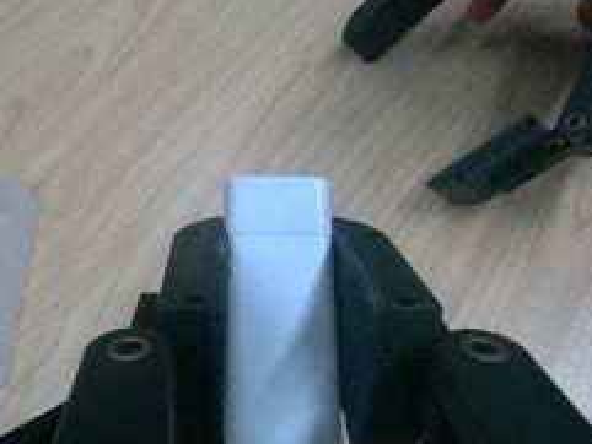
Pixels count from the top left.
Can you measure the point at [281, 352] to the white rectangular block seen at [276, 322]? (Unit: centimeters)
approx. 0.4 cm

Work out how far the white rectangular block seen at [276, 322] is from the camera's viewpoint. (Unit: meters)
approx. 0.078 m

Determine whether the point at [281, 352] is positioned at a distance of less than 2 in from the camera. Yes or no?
no

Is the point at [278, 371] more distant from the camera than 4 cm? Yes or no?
yes

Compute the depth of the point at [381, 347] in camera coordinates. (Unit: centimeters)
approx. 6.9 cm

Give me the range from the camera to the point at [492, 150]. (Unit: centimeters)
approx. 18.5 cm

